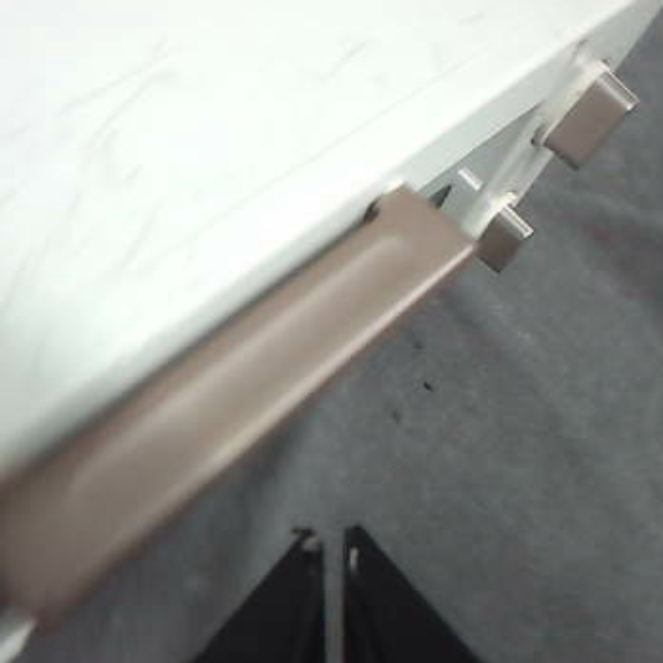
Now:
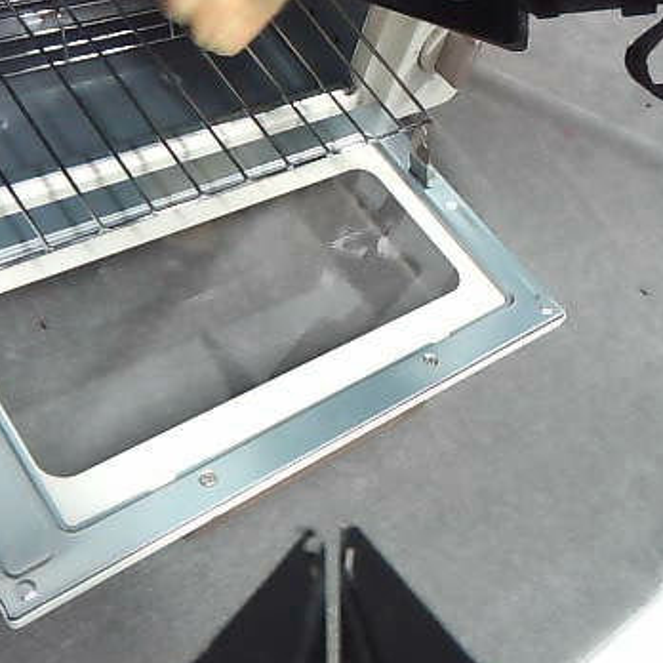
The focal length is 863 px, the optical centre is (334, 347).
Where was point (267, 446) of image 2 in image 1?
out of view
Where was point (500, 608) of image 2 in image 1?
out of view
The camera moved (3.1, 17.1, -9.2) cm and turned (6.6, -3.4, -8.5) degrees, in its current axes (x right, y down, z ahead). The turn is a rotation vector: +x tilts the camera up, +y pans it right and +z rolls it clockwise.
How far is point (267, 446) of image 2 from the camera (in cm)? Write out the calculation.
In image 1: out of view, so can't triangulate
Estimated depth ≈ 35.6 cm
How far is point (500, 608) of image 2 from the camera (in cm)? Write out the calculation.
In image 1: out of view, so can't triangulate
Estimated depth ≈ 39.2 cm
